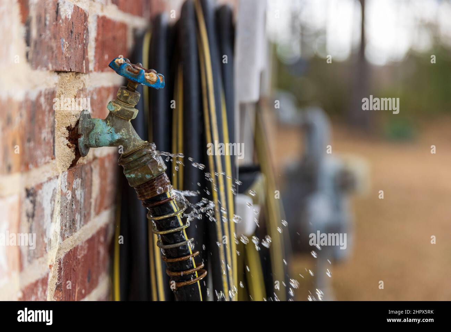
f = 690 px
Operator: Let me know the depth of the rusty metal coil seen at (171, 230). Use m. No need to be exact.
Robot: Around 0.55 metres.
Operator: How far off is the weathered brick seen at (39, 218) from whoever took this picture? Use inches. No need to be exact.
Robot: Around 20 inches.
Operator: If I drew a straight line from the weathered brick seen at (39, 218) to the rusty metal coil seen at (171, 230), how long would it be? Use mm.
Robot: Estimated: 107 millimetres.
